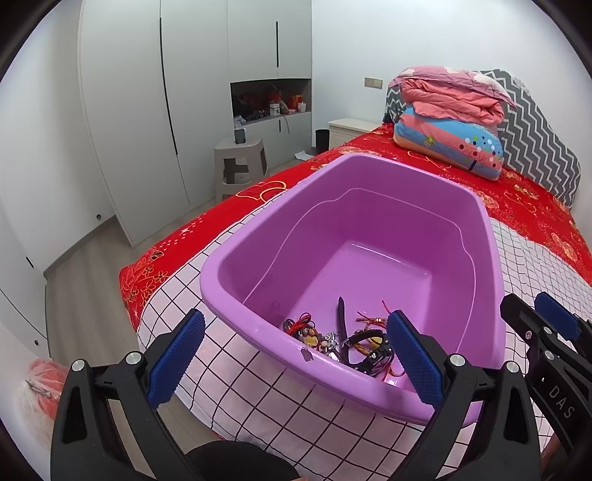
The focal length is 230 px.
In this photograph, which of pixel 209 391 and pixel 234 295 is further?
pixel 209 391

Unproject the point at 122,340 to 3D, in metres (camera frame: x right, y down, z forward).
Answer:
(-0.861, 0.461, 0.805)

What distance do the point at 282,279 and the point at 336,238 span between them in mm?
175

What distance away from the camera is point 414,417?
8.6cm

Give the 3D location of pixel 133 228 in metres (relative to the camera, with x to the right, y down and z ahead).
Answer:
(-1.100, -0.125, 1.238)

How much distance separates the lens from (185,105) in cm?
112.8

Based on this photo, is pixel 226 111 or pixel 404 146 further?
pixel 226 111

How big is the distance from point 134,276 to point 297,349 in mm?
472

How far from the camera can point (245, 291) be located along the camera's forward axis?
221 mm

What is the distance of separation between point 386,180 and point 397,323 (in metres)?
0.333

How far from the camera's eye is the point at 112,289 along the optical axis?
101.6 cm

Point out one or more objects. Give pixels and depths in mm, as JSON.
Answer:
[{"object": "tub", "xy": [489, 237], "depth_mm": 198}, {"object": "jewelry", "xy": [331, 346], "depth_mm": 301}]

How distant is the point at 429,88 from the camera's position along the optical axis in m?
0.782

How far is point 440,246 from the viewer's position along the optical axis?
36.0 cm

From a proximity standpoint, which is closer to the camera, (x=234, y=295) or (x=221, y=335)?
(x=234, y=295)

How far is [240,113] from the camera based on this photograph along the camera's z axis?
5.534 ft

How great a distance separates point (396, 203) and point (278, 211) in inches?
9.87

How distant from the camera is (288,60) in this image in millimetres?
1534
